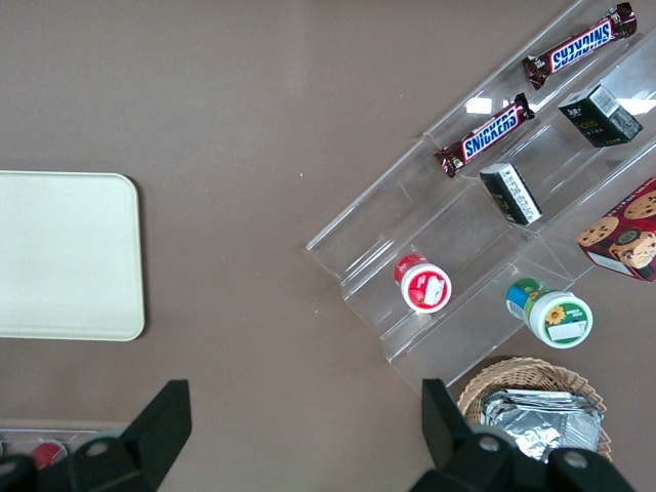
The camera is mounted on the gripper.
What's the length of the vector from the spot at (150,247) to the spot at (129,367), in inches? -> I'd say 8.0 inches.
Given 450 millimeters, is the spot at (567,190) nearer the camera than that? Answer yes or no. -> no
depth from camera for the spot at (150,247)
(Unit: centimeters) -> Its depth is about 61.9 centimeters.
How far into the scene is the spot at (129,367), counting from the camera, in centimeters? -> Close to 65.6 centimeters.
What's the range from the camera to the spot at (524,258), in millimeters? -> Approximately 534 millimeters.
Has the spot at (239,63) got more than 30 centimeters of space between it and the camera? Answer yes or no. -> yes
